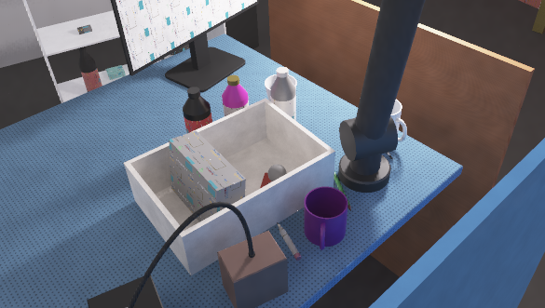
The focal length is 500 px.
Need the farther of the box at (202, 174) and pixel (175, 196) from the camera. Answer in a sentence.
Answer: Of the box at (202, 174) and pixel (175, 196), the more remote from the camera is pixel (175, 196).
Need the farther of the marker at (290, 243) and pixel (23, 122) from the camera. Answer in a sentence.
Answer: Of the marker at (290, 243) and pixel (23, 122), the more remote from the camera is pixel (23, 122).
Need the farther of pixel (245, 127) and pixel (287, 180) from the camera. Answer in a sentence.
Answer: Of pixel (245, 127) and pixel (287, 180), the more remote from the camera is pixel (245, 127).
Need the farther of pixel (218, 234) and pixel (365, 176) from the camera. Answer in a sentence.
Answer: Of pixel (218, 234) and pixel (365, 176), the more remote from the camera is pixel (365, 176).
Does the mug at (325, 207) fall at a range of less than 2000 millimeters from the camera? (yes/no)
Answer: Yes.
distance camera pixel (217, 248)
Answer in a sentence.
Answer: From where the picture was taken, pixel (217, 248) is about 1027 millimeters away.
